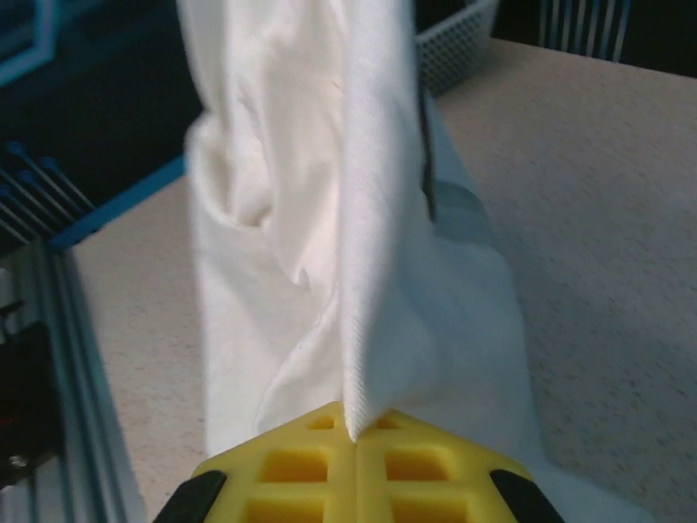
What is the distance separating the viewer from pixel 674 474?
0.256m

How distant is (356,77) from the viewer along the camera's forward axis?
0.100 metres

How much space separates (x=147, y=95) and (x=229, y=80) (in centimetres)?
57.2

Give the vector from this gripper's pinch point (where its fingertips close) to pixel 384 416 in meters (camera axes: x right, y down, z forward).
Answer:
(0.005, -0.006, -0.011)

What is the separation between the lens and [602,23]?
0.517 meters

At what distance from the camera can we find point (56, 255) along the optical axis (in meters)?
0.641

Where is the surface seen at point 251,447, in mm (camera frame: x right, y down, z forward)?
(-17, 30, 71)

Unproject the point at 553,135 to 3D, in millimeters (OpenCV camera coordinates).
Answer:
(230, -147, 478)

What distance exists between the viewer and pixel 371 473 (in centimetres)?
6.3

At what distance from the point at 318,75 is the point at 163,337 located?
375mm

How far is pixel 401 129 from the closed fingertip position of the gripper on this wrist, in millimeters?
66

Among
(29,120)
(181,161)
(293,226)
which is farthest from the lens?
(181,161)

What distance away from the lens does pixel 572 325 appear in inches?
13.13

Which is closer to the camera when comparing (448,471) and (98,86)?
(448,471)

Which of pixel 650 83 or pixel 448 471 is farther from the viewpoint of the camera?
pixel 650 83

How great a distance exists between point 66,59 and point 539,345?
68.6 centimetres

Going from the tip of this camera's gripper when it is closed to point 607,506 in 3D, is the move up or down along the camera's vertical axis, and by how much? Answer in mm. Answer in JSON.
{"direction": "down", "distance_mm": 110}

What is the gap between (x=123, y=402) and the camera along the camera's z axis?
410 millimetres

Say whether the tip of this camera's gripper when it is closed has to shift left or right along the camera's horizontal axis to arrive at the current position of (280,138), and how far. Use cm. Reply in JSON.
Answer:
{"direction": "left", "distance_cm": 3.0}

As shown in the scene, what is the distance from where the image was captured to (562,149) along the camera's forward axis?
46.0cm

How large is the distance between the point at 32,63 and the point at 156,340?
425 mm

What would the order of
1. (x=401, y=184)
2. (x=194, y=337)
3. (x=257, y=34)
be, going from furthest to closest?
(x=194, y=337), (x=257, y=34), (x=401, y=184)

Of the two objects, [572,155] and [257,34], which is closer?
[257,34]

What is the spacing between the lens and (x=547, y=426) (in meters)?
0.293

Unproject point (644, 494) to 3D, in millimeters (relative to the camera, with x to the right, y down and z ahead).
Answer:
(177, 138, 254)

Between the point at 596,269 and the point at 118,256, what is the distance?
0.565 m

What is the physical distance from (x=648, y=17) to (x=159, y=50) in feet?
2.113
